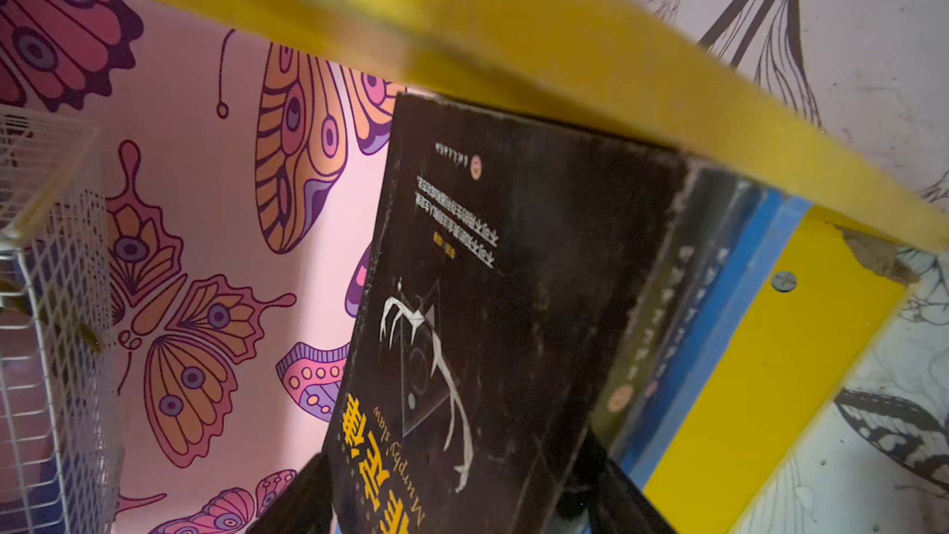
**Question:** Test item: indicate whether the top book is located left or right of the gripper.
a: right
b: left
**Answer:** a

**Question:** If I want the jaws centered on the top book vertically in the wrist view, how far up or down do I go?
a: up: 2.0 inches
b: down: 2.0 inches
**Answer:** a

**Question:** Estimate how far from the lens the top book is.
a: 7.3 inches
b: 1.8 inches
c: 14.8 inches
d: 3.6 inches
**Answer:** d

